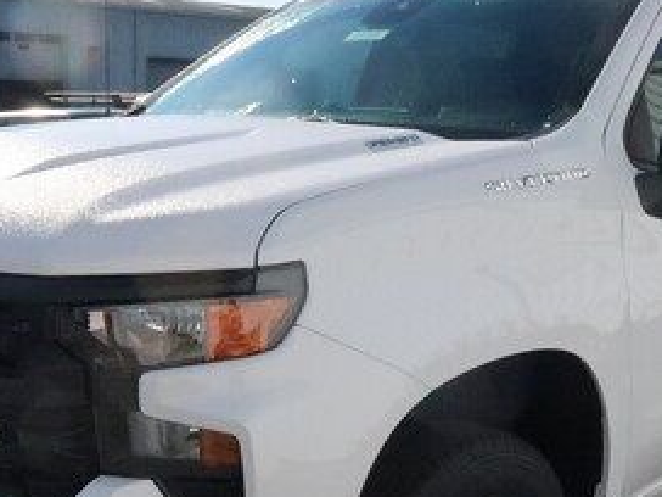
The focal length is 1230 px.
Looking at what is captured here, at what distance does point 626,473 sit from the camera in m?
3.17

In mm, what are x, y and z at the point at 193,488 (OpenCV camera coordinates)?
(-252, 440, 2241)

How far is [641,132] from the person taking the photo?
3.23 meters

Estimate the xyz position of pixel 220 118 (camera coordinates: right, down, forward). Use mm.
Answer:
(-315, -370, 3624)

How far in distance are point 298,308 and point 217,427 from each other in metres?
0.27

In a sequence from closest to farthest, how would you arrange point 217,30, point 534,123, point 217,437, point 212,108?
point 217,437 → point 534,123 → point 212,108 → point 217,30

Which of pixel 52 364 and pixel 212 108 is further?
pixel 212 108

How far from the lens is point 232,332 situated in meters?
2.25

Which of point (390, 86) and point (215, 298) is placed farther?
point (390, 86)

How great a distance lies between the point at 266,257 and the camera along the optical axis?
89.3 inches

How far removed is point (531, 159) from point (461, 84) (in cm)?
67

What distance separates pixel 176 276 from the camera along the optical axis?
2250mm

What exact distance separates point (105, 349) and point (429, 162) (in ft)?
2.84

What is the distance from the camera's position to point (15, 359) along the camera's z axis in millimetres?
2305

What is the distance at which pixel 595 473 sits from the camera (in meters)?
3.09

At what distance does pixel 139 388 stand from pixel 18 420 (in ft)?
0.86

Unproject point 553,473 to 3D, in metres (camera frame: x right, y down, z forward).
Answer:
(0.54, 0.54, 2.89)

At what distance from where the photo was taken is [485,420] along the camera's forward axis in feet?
9.59

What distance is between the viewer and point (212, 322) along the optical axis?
2240 mm

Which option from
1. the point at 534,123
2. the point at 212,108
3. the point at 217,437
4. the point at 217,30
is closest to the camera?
the point at 217,437

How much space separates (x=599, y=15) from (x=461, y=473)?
60.1 inches

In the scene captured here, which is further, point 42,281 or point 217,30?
point 217,30

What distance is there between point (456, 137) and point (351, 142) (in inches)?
11.9
